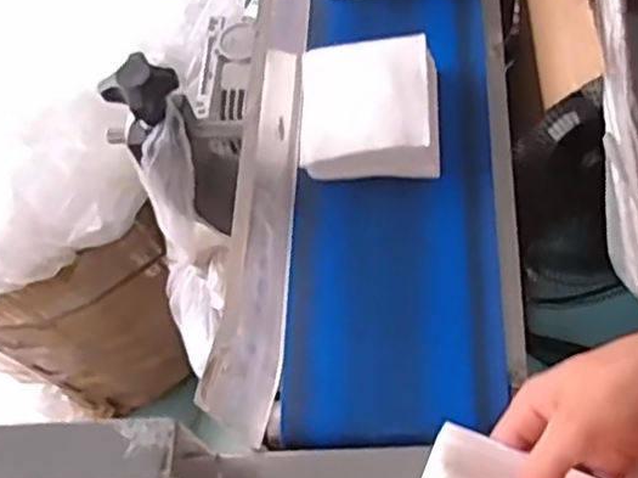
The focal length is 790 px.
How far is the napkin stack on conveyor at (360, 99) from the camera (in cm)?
57.4
